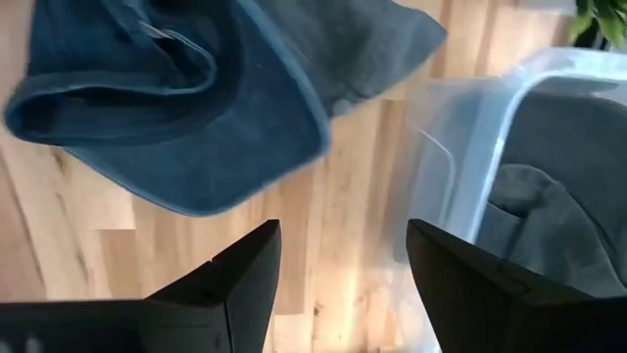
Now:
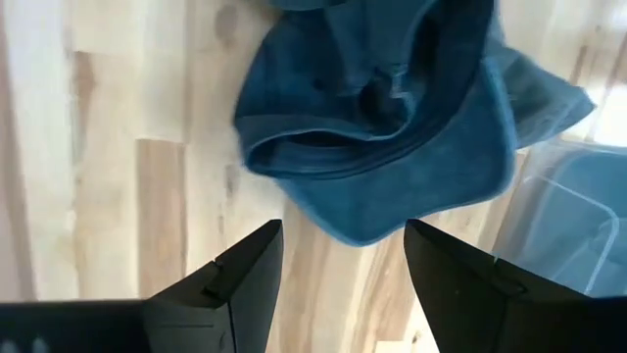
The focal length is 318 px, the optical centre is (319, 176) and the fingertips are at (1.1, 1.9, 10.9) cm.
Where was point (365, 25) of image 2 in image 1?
out of view
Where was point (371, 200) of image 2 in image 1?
[208, 165]
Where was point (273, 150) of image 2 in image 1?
[53, 114]
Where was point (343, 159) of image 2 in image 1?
[161, 120]
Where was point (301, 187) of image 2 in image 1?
[102, 155]
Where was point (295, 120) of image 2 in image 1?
[65, 76]
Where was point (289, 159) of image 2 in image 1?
[81, 124]
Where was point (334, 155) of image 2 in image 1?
[148, 117]
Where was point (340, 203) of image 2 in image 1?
[166, 171]
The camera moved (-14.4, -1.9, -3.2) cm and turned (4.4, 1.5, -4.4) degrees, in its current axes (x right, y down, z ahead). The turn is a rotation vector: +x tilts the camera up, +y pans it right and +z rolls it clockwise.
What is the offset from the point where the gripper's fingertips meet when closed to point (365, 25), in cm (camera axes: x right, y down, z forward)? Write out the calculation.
Same point in image 1: out of view, so can't triangulate
Depth by eye ≈ 23.0 cm
Right of the camera = (x − centre x) × depth ÷ focal length = (365 − 319) × 23.0 ÷ 318 = 3.3 cm
Down from the camera = (y − centre y) × depth ÷ focal length = (25 − 176) × 23.0 ÷ 318 = -10.9 cm
From the fingertips = (right, down, depth) − fingertips = (3.3, -10.9, 23.0) − (1.1, 1.9, 10.9) = (2.2, -12.8, 12.1) cm
Is that point where the fingertips would close? no
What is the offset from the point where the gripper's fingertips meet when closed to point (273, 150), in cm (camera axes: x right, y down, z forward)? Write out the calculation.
Same point in image 1: (53, 114)
Lens distortion: small
Corrected for the turn = (53, 114) rotated by (-4.4, -1.5, 4.4) degrees = (47, 117)
Parallax in x = 47 − 273 = -226 px
Pixels from centre = 47 − 319 = -272 px
Depth = (focal length × move right − pixels from centre × move ahead) ÷ parallax = (318 × (-14.4) − (-272) × (-3.2)) ÷ (-226) = (-4579.2 − 870.4) ÷ (-226) = -5449.6 ÷ (-226) = 24.1 cm
Right of the camera = (x − centre x) × depth ÷ focal length = (273 − 319) × 24.1 ÷ 318 = -3.5 cm
Down from the camera = (y − centre y) × depth ÷ focal length = (150 − 176) × 24.1 ÷ 318 = -2.0 cm
From the fingertips = (right, down, depth) − fingertips = (-3.5, -2.0, 24.1) − (1.1, 1.9, 10.9) = (-4.6, -3.9, 13.2) cm
Is that point where the fingertips would close? no
